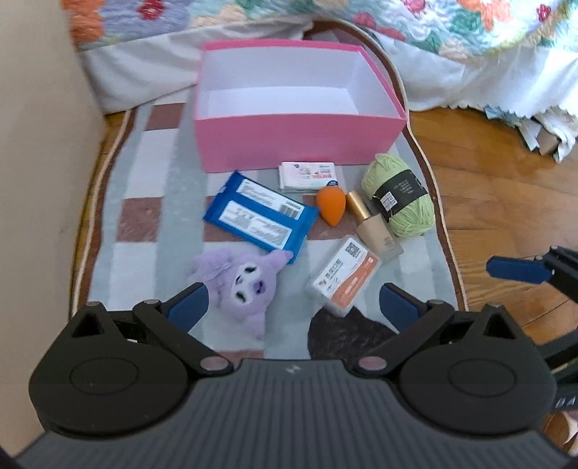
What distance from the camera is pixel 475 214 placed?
426 mm

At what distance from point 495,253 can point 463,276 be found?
0.11 meters

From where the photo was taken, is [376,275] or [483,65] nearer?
[376,275]

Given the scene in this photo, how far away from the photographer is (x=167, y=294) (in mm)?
295

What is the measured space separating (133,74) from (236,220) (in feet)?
1.11

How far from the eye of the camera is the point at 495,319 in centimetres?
6.6

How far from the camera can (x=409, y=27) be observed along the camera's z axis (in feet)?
1.16

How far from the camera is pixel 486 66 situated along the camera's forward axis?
40.5cm

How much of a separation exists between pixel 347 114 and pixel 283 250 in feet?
0.60

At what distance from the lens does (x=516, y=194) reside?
0.48 meters

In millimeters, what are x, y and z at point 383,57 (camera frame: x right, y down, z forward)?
(179, -317, 429)

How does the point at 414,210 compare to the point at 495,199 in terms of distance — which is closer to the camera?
the point at 414,210

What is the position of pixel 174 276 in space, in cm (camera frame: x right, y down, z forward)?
(-14.4, 6.8, 30.6)

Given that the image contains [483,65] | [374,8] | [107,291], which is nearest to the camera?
[107,291]

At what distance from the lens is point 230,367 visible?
0.197ft

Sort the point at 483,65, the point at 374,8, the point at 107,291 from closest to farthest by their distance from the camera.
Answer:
the point at 107,291 < the point at 374,8 < the point at 483,65

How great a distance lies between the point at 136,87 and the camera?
38.8 centimetres

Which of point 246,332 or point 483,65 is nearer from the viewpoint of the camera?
point 246,332

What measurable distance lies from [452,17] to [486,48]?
9.4cm

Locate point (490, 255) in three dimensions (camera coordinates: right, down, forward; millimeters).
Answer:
(364, 63, 392)

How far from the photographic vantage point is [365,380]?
5.3cm

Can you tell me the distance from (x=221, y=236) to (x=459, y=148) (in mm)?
521

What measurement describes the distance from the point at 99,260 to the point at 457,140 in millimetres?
712
